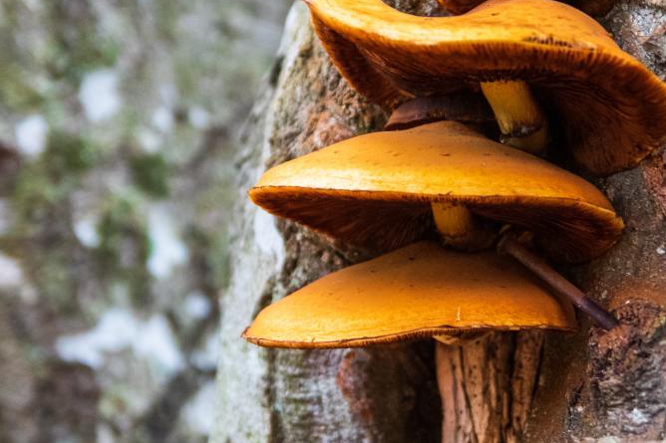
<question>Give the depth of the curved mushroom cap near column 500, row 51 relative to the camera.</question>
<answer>Approximately 23.0 cm.</answer>
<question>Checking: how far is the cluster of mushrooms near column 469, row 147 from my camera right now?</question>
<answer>I'd say 25.5 cm.</answer>
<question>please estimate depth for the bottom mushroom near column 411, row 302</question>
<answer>25.8 cm.</answer>
